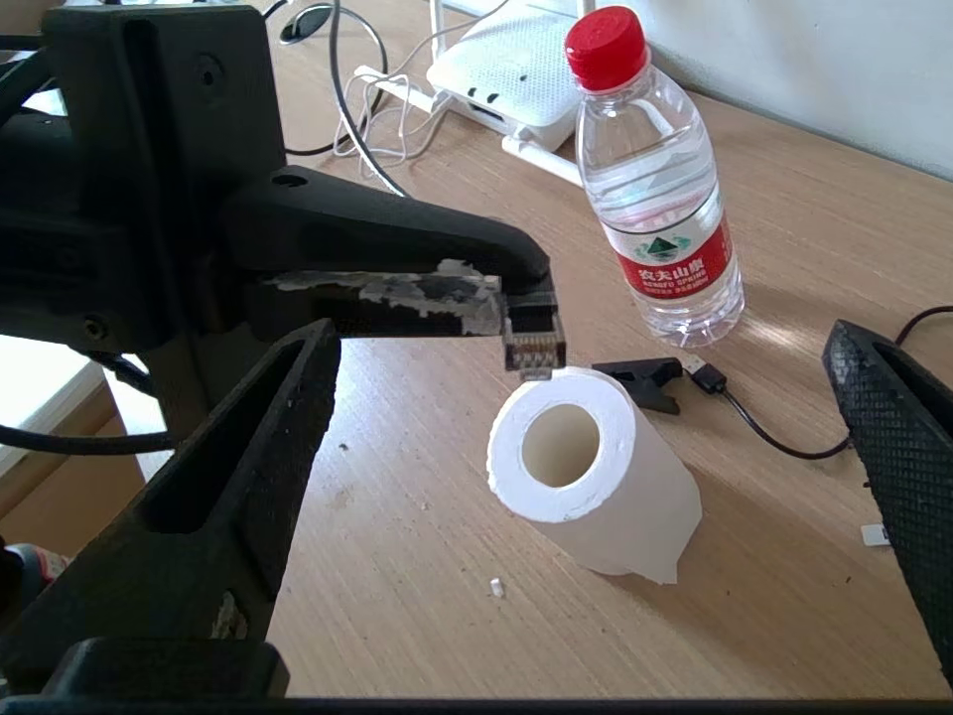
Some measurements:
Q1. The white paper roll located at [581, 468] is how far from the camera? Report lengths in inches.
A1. It's about 11.8in away.

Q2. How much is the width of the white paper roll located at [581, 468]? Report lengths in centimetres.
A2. Roughly 7.2cm.

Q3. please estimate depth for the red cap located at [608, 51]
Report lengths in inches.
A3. Approximately 10.9in.

